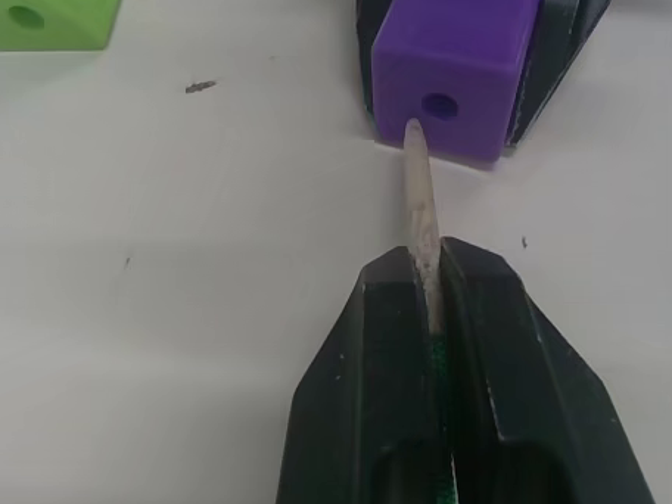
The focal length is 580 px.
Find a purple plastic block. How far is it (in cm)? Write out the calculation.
Position in the image: (451, 44)
Edge pixels: (378, 37), (521, 72)
Size in pixels = √((521 - 378)² + (72 - 37)²) = 147 px
Actual size ≈ 2.7 cm
Distance from the camera = focal length · actual size / size in pixels = 580 · 2.7 / 147 = 10.7 cm
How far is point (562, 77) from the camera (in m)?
0.122
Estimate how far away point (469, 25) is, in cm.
10.7
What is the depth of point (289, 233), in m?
0.115
